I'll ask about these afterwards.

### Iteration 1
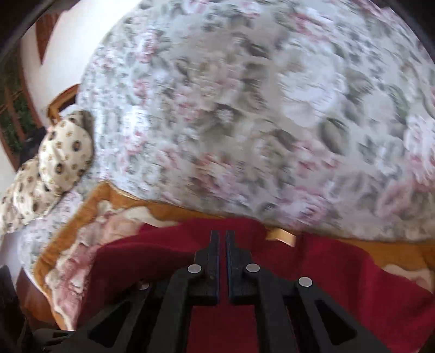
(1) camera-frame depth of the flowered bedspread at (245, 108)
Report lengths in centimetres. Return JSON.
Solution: {"answer_cm": 22.2}

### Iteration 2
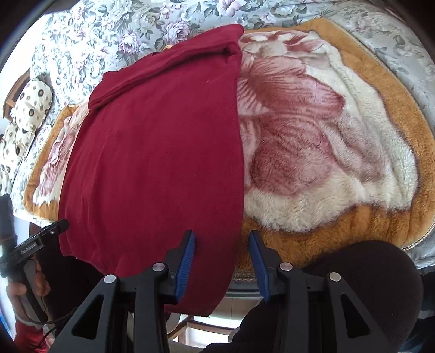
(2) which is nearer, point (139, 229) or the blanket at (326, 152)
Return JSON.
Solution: {"answer": "blanket at (326, 152)"}
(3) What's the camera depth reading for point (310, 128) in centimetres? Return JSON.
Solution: {"answer_cm": 12.1}
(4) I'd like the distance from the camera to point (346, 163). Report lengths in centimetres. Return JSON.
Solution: {"answer_cm": 10.7}
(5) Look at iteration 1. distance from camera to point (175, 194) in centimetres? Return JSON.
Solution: {"answer_cm": 35.3}
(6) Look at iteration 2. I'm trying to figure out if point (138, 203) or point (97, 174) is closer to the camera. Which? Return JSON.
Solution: {"answer": "point (138, 203)"}
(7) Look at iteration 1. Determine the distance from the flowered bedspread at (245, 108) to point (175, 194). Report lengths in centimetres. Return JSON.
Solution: {"answer_cm": 22.5}
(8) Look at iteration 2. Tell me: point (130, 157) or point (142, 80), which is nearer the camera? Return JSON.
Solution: {"answer": "point (130, 157)"}
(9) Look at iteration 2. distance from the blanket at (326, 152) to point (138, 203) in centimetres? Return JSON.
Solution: {"answer_cm": 17.5}
